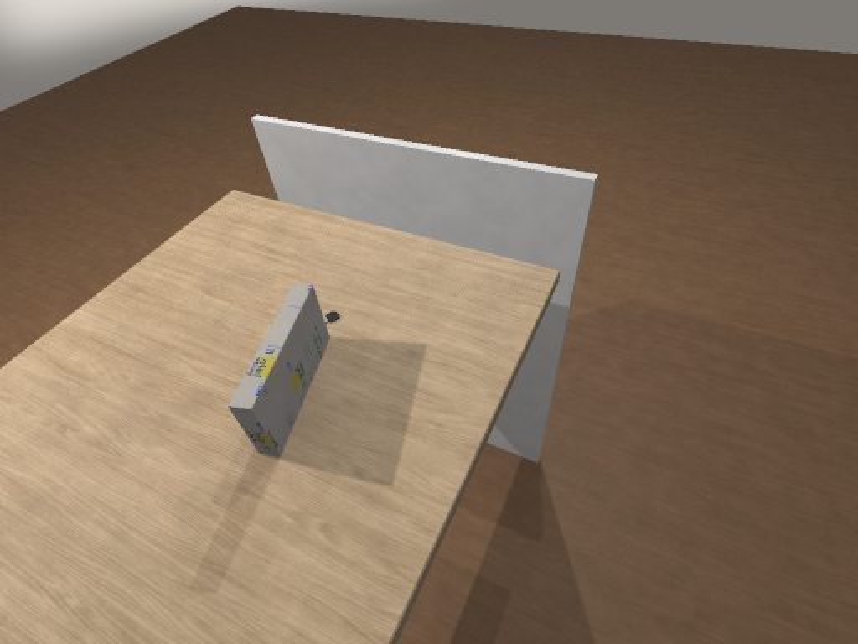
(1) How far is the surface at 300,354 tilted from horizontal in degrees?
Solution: 90
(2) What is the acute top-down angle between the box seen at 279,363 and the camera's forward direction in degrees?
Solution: 15
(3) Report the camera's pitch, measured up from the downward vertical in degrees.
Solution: 43
